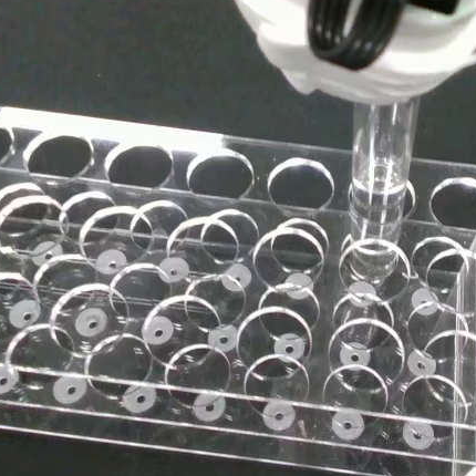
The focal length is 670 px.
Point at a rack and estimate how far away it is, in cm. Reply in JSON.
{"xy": [245, 307], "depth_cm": 24.8}
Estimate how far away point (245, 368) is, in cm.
23.7
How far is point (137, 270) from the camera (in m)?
0.25
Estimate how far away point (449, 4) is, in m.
0.13
